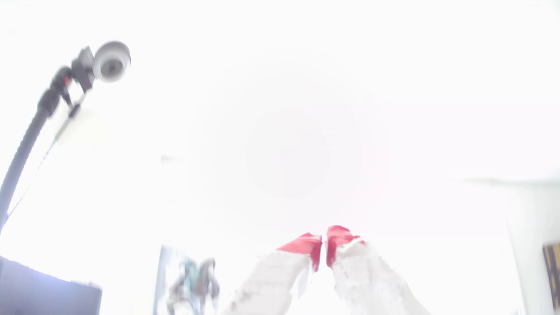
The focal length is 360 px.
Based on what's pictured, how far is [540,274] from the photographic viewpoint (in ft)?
4.791
